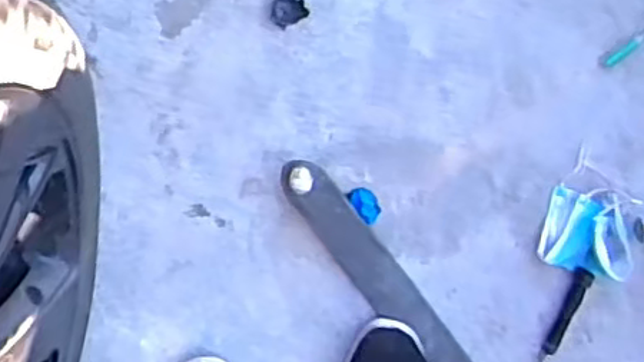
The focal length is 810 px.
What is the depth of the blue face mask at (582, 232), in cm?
85.9
